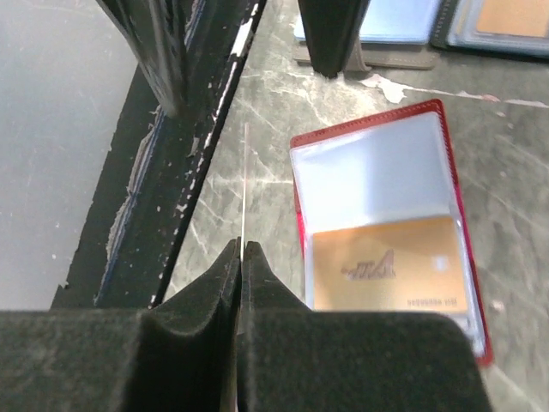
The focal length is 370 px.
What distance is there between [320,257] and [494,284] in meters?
0.099

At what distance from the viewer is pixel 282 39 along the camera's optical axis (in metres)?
0.301

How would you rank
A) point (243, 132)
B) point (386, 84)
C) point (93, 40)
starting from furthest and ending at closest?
1. point (93, 40)
2. point (243, 132)
3. point (386, 84)

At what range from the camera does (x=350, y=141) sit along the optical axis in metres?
0.241

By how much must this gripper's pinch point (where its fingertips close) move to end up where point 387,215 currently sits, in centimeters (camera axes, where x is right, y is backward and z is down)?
(8.2, -8.4, -1.2)

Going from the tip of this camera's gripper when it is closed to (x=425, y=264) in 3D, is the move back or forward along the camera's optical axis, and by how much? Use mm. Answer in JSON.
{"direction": "forward", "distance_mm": 66}

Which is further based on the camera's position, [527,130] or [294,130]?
[294,130]

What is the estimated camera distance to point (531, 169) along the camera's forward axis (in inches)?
8.45

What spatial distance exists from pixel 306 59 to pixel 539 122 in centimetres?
15.5

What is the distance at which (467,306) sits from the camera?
20.0 centimetres

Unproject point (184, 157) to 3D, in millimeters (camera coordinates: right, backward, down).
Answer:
(-81, -327, -43)

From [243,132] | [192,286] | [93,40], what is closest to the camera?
[192,286]

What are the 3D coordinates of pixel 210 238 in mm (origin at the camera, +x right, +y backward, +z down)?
(-52, -302, 26)

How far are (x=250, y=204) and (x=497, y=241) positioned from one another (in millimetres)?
165

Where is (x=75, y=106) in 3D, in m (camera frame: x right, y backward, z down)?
(-0.224, -0.404, -0.112)

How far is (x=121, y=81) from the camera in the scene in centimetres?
37.5

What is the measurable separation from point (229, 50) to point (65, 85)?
0.226 metres

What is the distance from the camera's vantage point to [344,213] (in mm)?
244

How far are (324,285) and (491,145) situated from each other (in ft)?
0.427

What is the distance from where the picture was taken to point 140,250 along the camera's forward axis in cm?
33.2

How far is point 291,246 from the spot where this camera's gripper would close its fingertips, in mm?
125

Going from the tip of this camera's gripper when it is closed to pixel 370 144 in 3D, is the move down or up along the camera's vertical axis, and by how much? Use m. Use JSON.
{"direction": "up", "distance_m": 0.056}

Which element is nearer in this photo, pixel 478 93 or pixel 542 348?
pixel 542 348

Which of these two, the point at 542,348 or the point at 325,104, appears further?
the point at 325,104

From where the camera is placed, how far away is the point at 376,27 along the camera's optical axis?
0.254 meters

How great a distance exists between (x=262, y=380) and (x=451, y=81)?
257 mm

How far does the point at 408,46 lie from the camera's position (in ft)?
0.820
